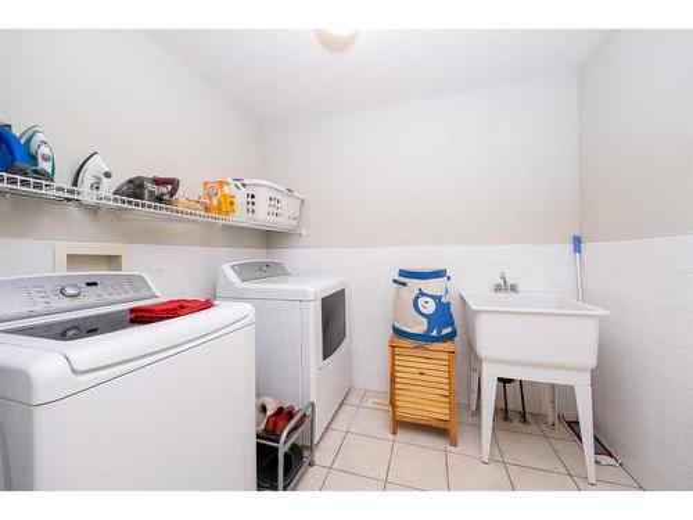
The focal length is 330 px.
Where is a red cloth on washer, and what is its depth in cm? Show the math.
Location: (168, 309)
Edge pixels: (130, 316), (212, 302)
Size in the image = sqrt((212 - 130)^2 + (316 - 302)^2) = 83 px
Real size ≈ 28.5 cm
Distance = focal length * real size / size in the image = 330 * 28.5 / 83 = 113.3 cm
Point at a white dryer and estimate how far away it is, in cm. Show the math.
Location: (295, 333)
Edge pixels: (257, 261), (336, 411)
Size in the image = sqrt((336 - 257)^2 + (411 - 261)^2) = 170 px
Real size ≈ 92.0 cm
Distance = focal length * real size / size in the image = 330 * 92.0 / 170 = 178.6 cm
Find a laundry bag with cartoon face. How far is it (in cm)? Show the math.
Location: (423, 305)
Edge pixels: (416, 269), (430, 341)
Size in the image = sqrt((430 - 416)^2 + (341 - 269)^2) = 73 px
Real size ≈ 41.9 cm
Distance = focal length * real size / size in the image = 330 * 41.9 / 73 = 189.4 cm
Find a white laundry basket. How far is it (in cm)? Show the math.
Location: (266, 203)
Edge pixels: (232, 189), (300, 217)
Size in the image = sqrt((300 - 232)^2 + (217 - 189)^2) = 74 px
Real size ≈ 46.7 cm
Distance = focal length * real size / size in the image = 330 * 46.7 / 74 = 208.3 cm
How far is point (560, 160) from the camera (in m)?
2.082
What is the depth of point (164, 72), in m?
1.804
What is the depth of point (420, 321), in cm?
188.7
